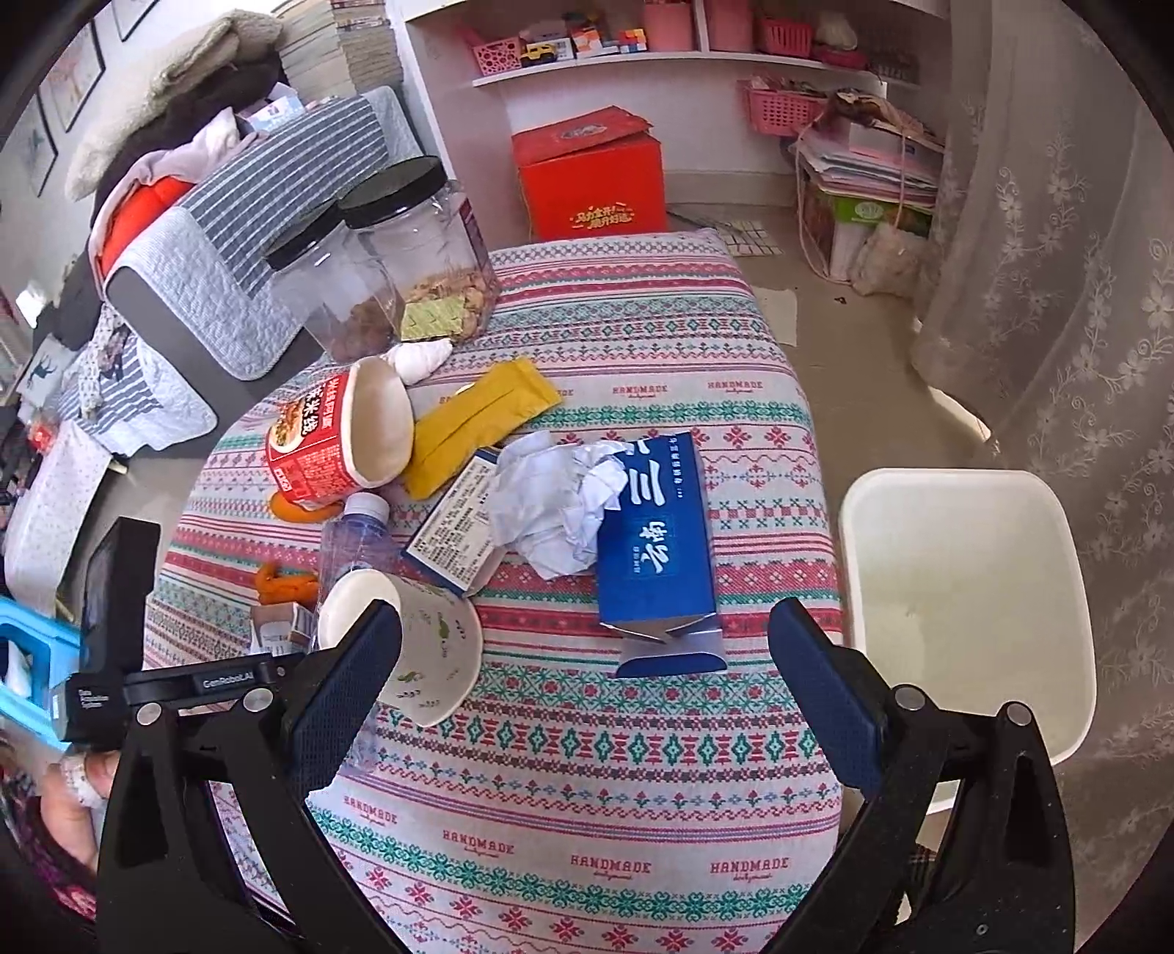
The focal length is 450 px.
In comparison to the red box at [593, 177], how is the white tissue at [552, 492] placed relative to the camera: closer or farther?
closer
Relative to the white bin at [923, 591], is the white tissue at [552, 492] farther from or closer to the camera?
closer
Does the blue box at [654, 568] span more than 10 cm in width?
no
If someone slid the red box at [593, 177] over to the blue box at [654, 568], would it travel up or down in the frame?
down
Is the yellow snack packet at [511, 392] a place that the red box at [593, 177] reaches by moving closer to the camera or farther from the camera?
closer
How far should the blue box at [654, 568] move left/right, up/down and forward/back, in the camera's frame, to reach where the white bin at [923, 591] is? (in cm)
right: 30.2 cm, then down: 6.8 cm, then forward: 13.5 cm
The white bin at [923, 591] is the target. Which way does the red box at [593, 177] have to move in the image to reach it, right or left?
right
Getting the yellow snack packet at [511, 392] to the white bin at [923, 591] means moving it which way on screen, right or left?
right
